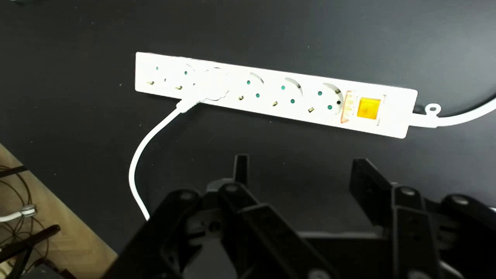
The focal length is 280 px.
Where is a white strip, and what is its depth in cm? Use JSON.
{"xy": [393, 112], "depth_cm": 28.9}
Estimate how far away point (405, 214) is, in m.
0.099
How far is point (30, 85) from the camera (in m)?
0.471
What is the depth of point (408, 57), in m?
0.304
